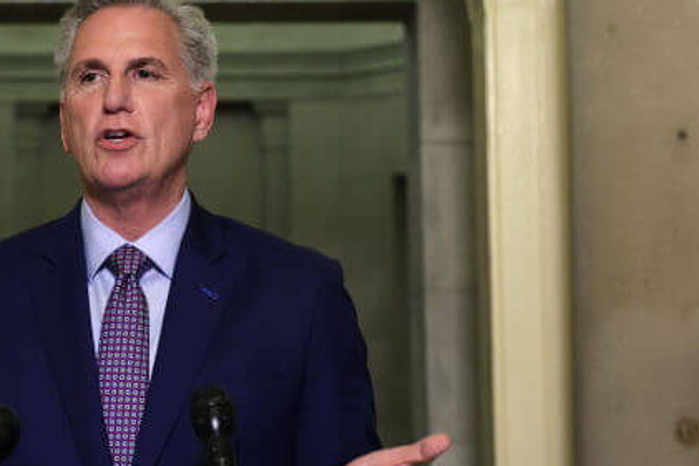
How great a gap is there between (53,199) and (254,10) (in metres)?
3.88

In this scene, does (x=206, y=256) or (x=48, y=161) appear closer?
(x=206, y=256)

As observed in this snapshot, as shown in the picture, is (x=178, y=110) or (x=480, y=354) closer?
(x=178, y=110)

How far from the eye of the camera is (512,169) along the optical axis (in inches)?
212

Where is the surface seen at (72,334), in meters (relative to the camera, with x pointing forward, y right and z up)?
(2.70, -0.42, -0.15)

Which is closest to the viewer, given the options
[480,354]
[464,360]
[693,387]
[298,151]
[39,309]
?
[39,309]

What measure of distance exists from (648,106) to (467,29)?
2.29m

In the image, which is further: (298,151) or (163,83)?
(298,151)

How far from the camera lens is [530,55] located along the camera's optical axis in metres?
5.42

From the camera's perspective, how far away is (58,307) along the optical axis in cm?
273

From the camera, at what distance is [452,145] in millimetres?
7112

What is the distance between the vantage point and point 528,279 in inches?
210

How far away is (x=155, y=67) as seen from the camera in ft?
9.10

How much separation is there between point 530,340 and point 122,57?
278cm

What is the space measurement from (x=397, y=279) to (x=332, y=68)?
134cm

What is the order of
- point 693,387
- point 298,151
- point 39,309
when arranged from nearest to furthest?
point 39,309 → point 693,387 → point 298,151

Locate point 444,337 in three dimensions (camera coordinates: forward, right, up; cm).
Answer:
(709, 37, -41)

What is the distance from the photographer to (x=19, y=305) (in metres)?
2.76

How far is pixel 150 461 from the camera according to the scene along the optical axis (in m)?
2.60

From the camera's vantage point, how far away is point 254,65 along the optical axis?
34.9 ft

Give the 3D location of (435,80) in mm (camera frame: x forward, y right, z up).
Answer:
(7088, 337, 600)

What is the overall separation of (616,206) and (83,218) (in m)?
2.33

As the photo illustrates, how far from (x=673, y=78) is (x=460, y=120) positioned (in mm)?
2295
